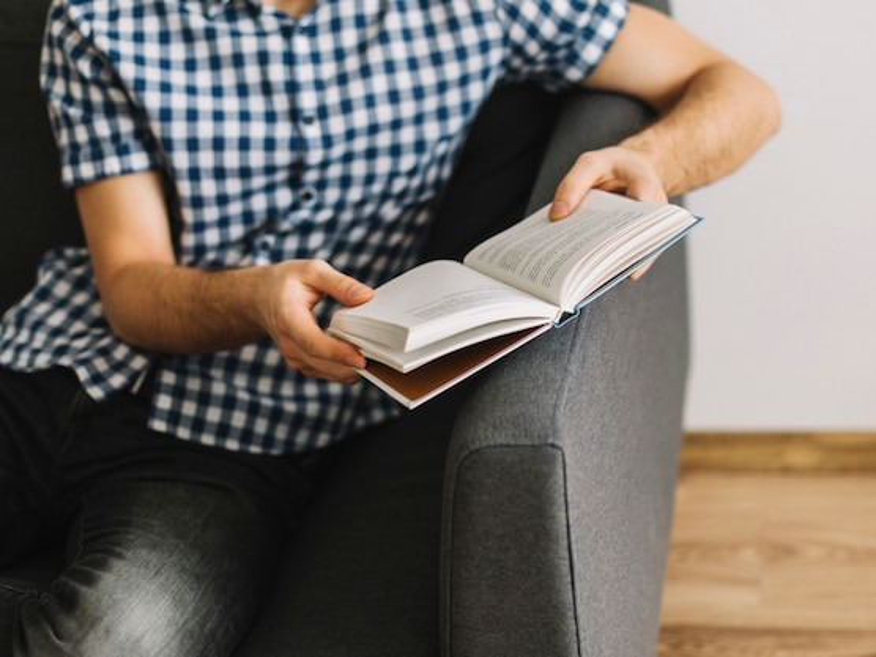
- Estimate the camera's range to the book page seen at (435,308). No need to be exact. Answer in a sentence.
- The book page seen at (435,308) is at a depth of 4 ft.
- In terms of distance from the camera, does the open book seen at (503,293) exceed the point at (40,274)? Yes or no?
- no
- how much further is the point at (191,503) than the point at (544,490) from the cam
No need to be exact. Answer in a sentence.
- The point at (191,503) sits deeper in the scene than the point at (544,490), by 1 ft.
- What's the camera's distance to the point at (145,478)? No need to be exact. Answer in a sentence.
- The camera is separated from the point at (145,478) by 5 ft.
